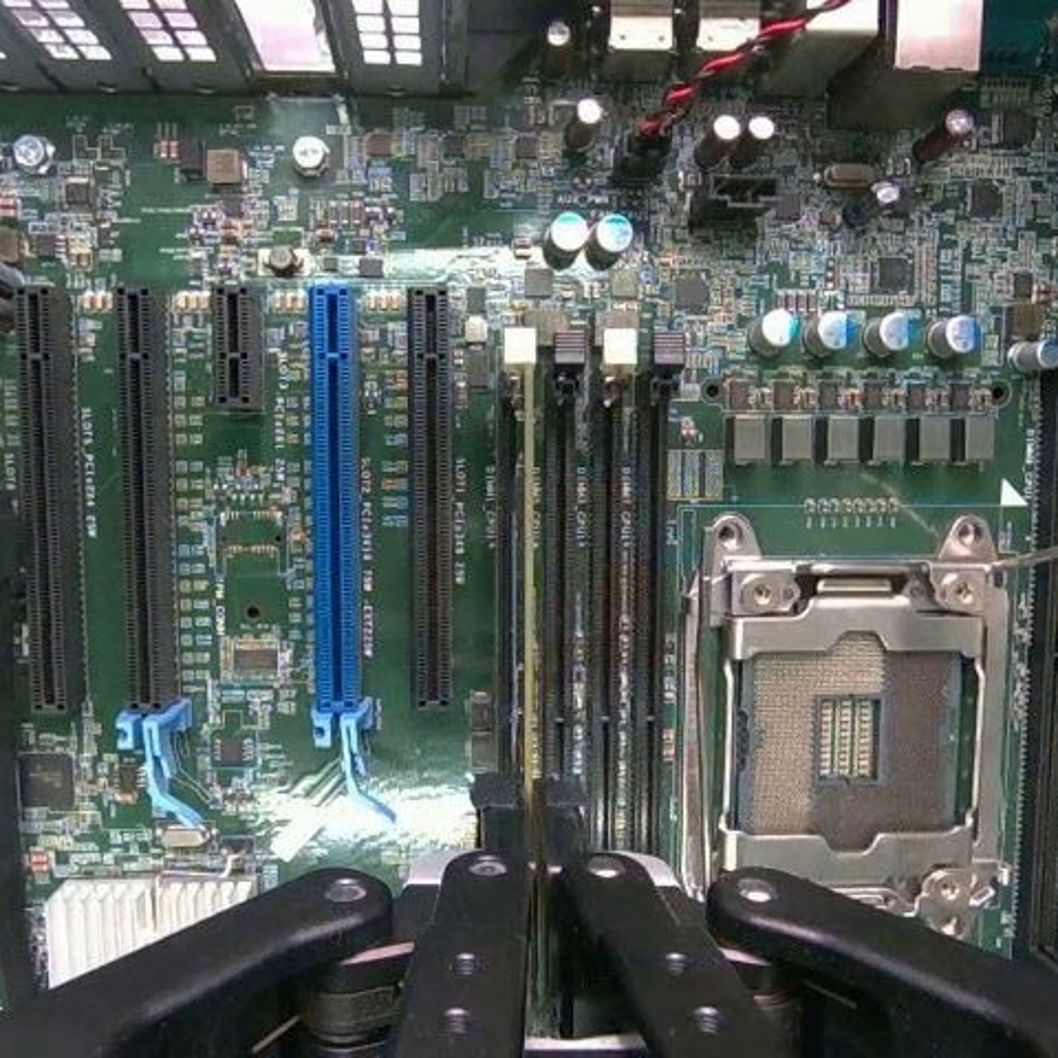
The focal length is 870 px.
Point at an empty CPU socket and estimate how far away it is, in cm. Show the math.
Location: (847, 728)
Edge pixels: (722, 716), (1002, 726)
Size in the image = √((1002 − 722)² + (726 − 716)²) = 280 px
True size ≈ 6.7 cm
Distance from the camera = focal length × true size ÷ size in the image = 870 × 6.7 ÷ 280 = 20.8 cm
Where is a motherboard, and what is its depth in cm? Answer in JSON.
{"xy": [267, 662], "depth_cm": 19.5}
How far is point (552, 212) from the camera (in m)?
0.191
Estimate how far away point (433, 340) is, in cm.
18.5
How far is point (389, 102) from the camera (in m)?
0.188
